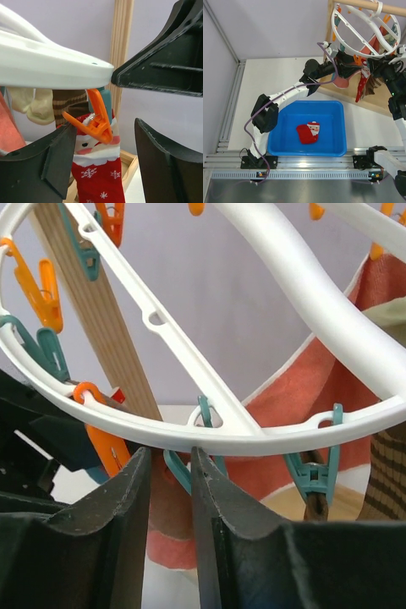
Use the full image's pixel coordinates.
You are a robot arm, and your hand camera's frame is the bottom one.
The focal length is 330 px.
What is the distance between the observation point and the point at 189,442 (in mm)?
146

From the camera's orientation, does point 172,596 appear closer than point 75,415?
No

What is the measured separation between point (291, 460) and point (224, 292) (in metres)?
0.46

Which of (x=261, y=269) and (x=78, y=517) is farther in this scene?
(x=261, y=269)

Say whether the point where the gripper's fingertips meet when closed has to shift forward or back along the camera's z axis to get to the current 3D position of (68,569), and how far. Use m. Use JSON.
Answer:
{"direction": "back", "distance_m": 0.105}

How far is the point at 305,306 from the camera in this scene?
0.582ft

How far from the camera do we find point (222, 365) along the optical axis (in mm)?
684

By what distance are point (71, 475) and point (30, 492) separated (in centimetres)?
52.4

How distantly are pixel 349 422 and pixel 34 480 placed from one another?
19.9 centimetres

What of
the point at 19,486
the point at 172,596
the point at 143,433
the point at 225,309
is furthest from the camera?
the point at 225,309

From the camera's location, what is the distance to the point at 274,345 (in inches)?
24.59

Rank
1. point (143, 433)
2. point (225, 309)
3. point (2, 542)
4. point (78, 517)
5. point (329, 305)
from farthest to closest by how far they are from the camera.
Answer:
1. point (225, 309)
2. point (329, 305)
3. point (143, 433)
4. point (78, 517)
5. point (2, 542)

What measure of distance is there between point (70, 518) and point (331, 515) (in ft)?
1.78

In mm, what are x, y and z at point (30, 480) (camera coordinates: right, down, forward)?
(-117, 51, 215)

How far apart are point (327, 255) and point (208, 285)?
0.605ft

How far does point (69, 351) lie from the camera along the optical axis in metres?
0.74

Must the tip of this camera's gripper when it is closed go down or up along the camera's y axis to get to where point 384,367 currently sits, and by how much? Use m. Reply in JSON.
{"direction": "up", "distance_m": 0.040}

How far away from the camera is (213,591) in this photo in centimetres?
7.1

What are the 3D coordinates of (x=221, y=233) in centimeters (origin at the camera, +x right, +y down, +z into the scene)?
(2.7, -25.6, 49.5)

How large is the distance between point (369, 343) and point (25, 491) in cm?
21.5

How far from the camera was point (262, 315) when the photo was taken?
58.3 centimetres

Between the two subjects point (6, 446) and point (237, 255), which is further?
point (237, 255)

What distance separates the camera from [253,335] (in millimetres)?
616

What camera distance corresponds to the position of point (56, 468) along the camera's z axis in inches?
9.55

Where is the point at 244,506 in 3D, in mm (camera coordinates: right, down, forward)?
(10, 25, 84)

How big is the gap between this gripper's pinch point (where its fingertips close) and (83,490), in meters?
0.58

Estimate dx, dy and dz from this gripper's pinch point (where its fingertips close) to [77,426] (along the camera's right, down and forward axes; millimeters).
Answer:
(-65, -8, 56)
